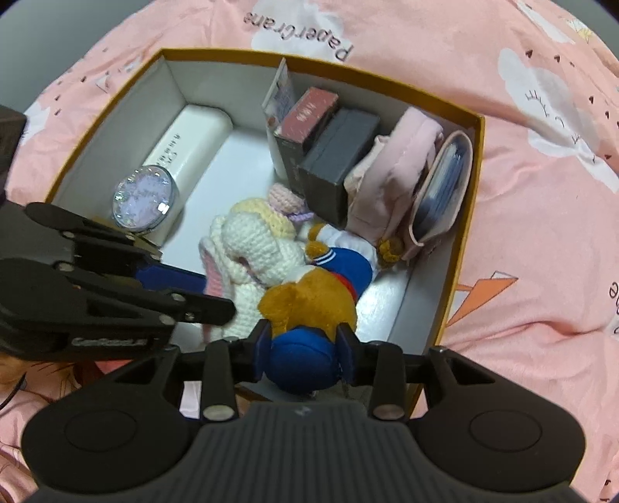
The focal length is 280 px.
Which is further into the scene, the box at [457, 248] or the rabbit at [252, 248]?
The rabbit

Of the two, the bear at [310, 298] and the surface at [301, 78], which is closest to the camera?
The bear at [310, 298]

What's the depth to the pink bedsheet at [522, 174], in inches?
9 inches

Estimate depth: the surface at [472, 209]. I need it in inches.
5 inches

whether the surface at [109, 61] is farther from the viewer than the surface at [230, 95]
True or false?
True

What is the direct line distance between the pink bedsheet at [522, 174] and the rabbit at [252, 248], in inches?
11 inches

